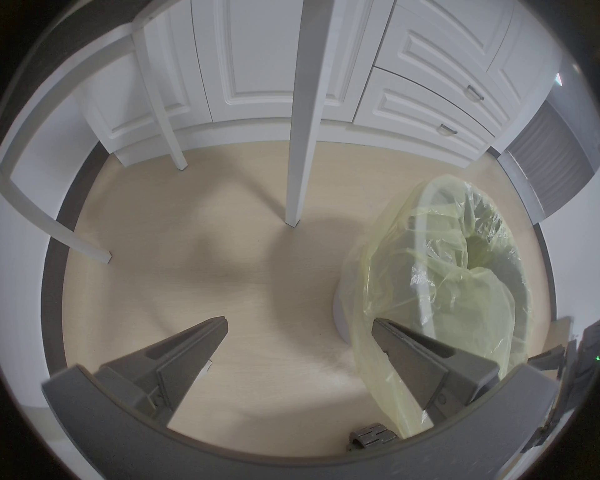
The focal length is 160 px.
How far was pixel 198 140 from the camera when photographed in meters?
0.398

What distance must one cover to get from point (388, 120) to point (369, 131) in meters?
0.073

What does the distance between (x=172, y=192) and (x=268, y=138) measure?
0.320 m

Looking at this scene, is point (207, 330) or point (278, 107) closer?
point (207, 330)

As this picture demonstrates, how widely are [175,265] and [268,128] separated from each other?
438 millimetres

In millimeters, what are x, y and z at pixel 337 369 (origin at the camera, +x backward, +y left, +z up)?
(-243, -69, -234)

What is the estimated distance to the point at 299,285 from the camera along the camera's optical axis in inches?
11.83

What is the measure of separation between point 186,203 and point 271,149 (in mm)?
284

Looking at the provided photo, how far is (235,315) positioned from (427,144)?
0.856 meters

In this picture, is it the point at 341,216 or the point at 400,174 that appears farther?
the point at 400,174

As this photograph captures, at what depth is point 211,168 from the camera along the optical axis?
39.5cm

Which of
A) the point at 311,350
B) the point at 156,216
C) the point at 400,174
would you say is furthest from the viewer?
the point at 400,174

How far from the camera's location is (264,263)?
30.9 cm

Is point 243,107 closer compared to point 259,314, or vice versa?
point 259,314

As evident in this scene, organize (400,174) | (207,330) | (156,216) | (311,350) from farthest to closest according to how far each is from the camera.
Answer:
(400,174) → (156,216) → (311,350) → (207,330)

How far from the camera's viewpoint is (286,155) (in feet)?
1.436

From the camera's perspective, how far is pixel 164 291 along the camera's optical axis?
261 mm

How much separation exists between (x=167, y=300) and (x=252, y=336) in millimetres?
185

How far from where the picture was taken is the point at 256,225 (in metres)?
0.340

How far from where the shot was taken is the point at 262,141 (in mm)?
455

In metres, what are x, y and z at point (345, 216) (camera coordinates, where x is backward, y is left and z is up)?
(-0.376, -0.110, 0.059)

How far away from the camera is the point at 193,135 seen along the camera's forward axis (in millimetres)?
375

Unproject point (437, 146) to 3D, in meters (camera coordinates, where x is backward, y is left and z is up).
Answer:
(-0.488, -0.582, 0.398)
